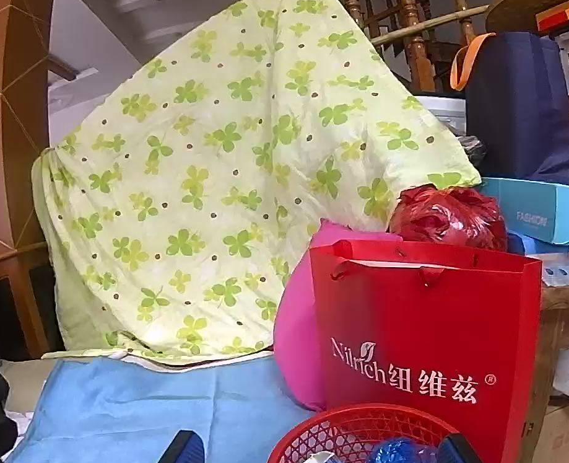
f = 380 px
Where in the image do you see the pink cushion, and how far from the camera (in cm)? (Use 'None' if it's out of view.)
(298,341), 72.6 cm

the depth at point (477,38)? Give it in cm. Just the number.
67.8

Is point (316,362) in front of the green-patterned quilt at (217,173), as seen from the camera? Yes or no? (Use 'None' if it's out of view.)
Yes.

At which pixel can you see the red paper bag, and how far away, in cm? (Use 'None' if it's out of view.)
(428,341), 41.7 cm

